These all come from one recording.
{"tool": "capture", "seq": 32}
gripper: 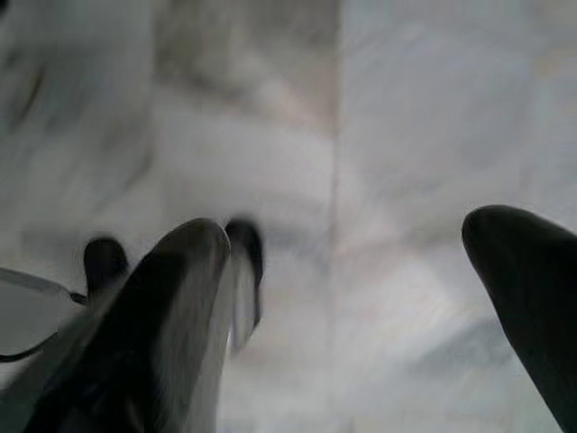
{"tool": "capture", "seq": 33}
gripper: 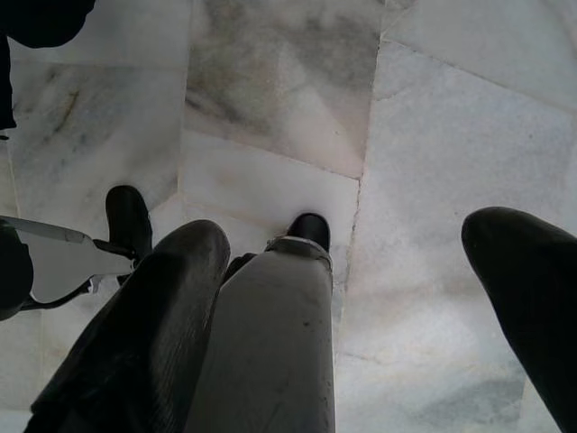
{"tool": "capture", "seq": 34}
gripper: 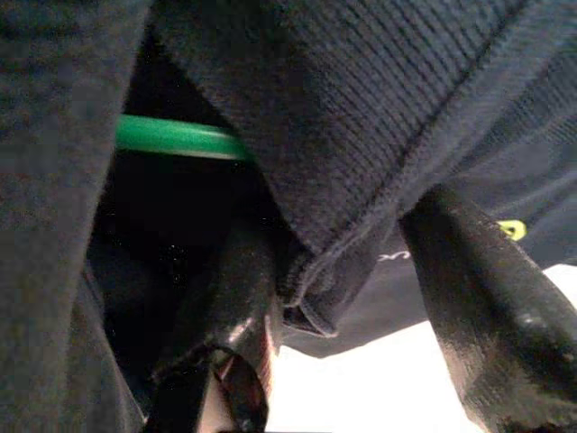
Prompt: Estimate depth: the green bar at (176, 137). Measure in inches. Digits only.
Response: 2.5

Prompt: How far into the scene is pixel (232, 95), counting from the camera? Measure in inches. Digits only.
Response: 2.5

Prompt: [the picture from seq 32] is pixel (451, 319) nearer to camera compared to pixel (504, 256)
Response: no

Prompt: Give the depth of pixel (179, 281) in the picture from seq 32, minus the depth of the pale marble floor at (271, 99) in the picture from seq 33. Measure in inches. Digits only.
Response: -20.4

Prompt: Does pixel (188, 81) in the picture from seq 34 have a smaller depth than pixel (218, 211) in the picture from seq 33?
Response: yes

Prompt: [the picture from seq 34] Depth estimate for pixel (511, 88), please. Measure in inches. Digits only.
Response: 2.4

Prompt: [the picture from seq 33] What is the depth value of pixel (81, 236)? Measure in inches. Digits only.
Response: 16.6

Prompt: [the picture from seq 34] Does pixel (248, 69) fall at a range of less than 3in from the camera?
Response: yes

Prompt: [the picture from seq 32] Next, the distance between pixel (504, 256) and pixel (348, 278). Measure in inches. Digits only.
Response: 21.5

